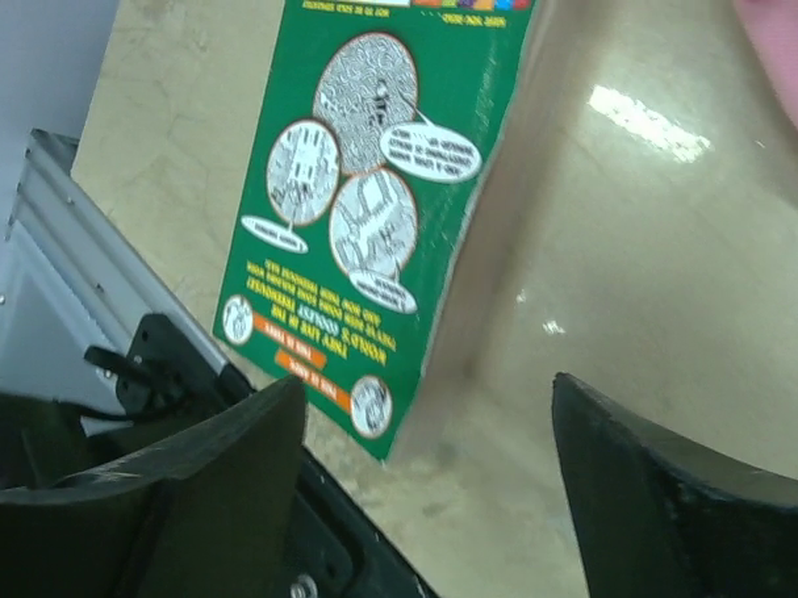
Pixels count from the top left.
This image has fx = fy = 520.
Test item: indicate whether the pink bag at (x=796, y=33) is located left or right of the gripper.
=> Right.
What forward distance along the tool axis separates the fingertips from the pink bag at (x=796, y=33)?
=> 7.6 cm.
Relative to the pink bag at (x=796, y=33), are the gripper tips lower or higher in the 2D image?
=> Lower.
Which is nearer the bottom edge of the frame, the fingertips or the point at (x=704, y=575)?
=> The point at (x=704, y=575).
